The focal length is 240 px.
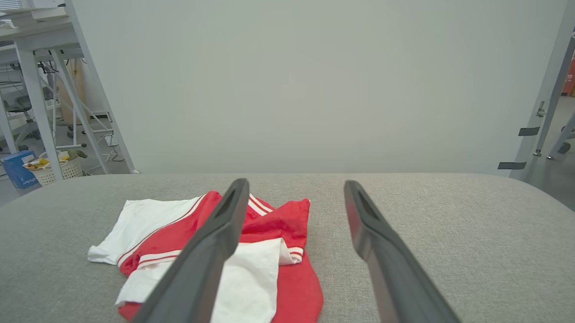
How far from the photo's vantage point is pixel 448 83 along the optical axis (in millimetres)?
550

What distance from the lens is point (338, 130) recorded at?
0.649 m

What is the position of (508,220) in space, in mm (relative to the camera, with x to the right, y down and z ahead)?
(297, 80, 313)

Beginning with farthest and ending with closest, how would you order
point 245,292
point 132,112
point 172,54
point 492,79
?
1. point 132,112
2. point 172,54
3. point 492,79
4. point 245,292

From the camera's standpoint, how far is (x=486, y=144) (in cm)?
59.4

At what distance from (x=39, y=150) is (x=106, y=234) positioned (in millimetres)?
2499

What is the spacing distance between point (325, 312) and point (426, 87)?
0.550 meters

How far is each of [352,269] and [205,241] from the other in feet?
0.737

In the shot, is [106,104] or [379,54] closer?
[379,54]

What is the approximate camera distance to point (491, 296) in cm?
21.8

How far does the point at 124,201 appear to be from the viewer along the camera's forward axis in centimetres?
41.9

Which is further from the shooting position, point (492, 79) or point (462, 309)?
point (492, 79)

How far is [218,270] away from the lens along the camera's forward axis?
0.245 ft

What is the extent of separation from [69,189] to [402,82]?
78.0 centimetres

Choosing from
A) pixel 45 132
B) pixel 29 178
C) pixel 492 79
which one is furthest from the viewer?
pixel 29 178

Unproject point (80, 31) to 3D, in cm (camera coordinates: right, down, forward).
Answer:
(-59.1, -37.4, 66.4)

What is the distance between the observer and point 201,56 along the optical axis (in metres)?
0.632

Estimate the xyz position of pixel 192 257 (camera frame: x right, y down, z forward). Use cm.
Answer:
(-2.8, 2.8, 6.9)

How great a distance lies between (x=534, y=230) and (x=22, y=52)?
1.577 m

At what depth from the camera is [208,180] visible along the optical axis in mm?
487

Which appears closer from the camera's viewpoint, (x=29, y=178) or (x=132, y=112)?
(x=132, y=112)

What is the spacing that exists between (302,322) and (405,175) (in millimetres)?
353

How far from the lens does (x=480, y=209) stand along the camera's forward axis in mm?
338
